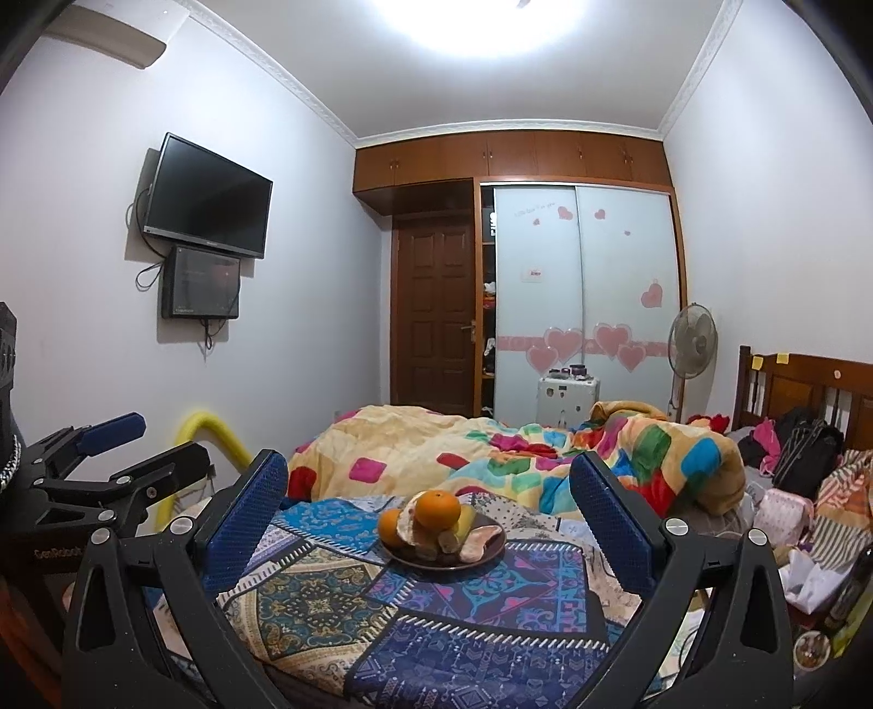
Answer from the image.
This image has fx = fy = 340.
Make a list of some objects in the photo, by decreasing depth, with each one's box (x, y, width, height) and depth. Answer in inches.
1. brown wooden door: [391, 217, 84, 199]; 118.2 in
2. brown wooden door: [353, 143, 44, 49]; 95.8 in
3. brown wooden door: [394, 137, 51, 48]; 91.6 in
4. brown wooden door: [439, 133, 49, 46]; 87.4 in
5. brown wooden door: [487, 131, 50, 45]; 83.4 in
6. brown wooden door: [534, 130, 52, 47]; 79.2 in
7. brown wooden door: [581, 133, 50, 48]; 75.0 in
8. white suitcase: [536, 377, 64, 52]; 71.3 in
9. brown wooden door: [624, 137, 48, 49]; 71.1 in
10. black flat-screen television: [143, 133, 130, 126]; 41.0 in
11. colorful blanket: [289, 401, 456, 118]; 37.1 in
12. orange fruit: [377, 509, 28, 40]; 17.7 in
13. orange fruit: [414, 490, 48, 42]; 16.3 in
14. dark plate: [383, 513, 123, 58]; 16.2 in

